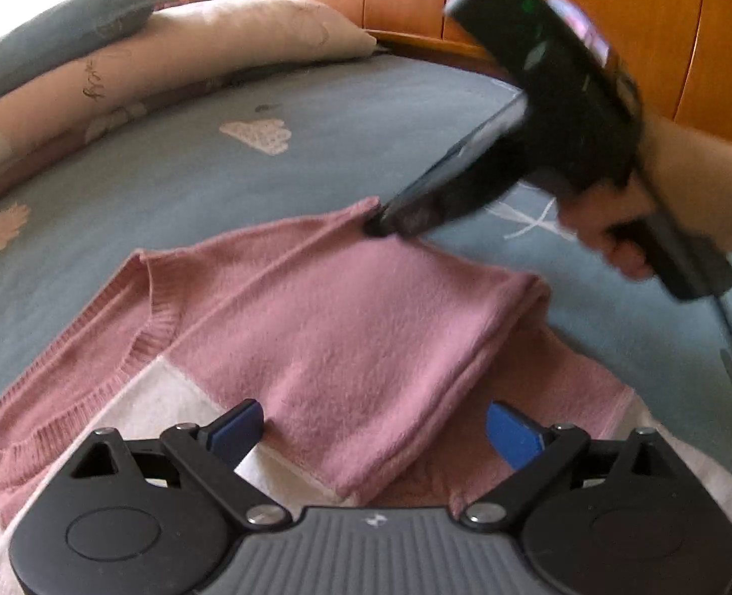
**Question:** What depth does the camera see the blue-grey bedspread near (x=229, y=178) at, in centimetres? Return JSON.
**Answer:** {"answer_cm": 32.3}

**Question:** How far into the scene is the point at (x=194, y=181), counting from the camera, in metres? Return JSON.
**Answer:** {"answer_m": 0.324}

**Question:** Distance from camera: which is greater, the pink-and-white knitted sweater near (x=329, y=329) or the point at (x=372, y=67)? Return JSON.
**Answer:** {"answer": "point at (x=372, y=67)"}

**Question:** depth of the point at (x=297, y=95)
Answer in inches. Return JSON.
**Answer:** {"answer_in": 20.3}

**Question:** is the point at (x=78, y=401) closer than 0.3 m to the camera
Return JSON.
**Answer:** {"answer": true}

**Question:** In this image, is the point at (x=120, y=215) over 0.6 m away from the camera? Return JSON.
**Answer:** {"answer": false}

